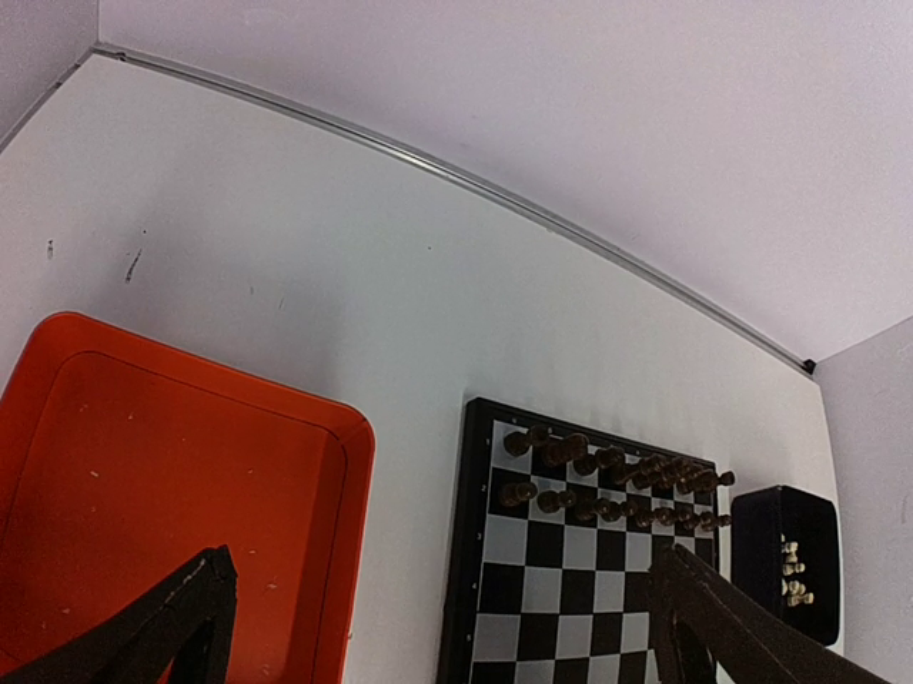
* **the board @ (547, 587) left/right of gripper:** Right
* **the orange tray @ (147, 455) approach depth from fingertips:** 114 millimetres
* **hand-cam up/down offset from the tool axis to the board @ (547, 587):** 188 millimetres down
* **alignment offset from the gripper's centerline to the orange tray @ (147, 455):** 162 millimetres left, then 71 millimetres down
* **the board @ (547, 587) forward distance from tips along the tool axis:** 124 millimetres
